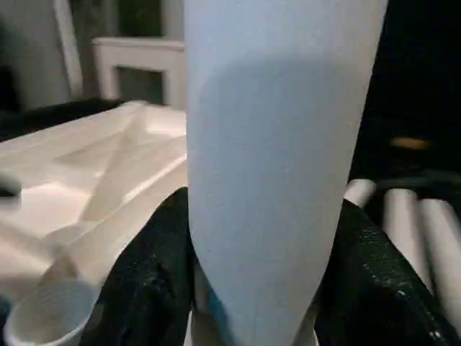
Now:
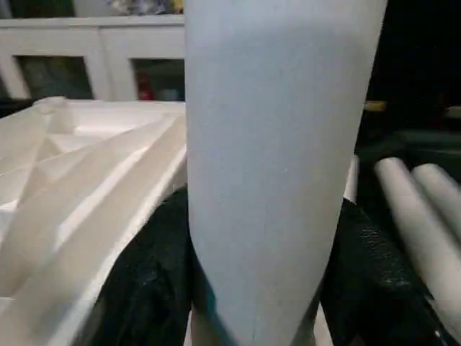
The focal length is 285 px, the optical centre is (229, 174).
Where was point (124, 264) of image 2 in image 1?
on the gripper
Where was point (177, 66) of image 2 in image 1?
hidden
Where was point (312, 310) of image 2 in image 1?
on the gripper
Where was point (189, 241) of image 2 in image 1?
on the gripper
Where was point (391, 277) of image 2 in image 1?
on the gripper
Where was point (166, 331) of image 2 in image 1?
on the gripper
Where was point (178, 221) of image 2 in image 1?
on the gripper
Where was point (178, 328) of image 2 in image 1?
on the gripper
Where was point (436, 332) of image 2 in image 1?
on the gripper
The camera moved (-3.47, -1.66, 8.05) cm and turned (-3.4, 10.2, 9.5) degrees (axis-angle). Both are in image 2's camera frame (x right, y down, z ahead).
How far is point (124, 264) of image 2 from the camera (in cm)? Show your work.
Match in image 1: it moves with the camera, so can't triangulate
Estimated depth ≈ 6.2 cm
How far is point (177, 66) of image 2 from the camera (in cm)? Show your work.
Match in image 1: hidden, so can't triangulate
Estimated depth ≈ 65.6 cm
